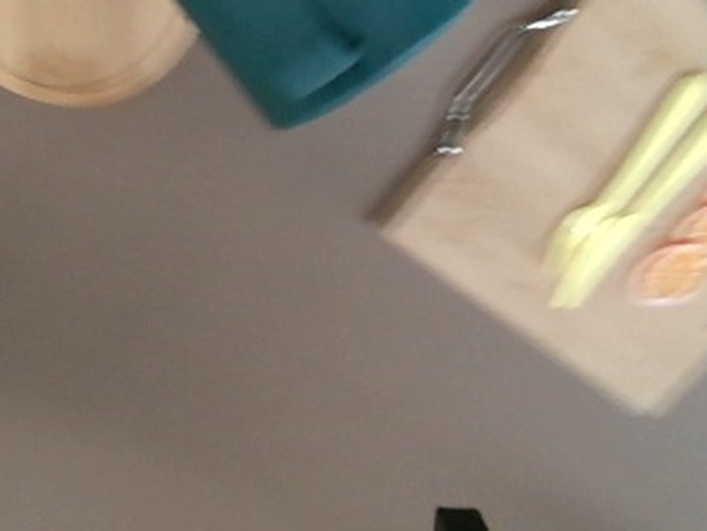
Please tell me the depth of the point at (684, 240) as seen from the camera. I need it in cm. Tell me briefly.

The depth is 68.6 centimeters.

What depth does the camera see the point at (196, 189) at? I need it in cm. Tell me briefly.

About 53.6 centimeters.

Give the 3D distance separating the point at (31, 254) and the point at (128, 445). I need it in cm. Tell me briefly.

About 16.5 centimeters apart.

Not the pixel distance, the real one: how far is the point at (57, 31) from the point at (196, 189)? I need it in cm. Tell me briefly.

Looks like 12.8 centimeters.

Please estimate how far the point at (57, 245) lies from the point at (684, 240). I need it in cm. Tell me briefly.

44.0 centimeters

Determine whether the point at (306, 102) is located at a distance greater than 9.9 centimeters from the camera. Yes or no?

Yes.

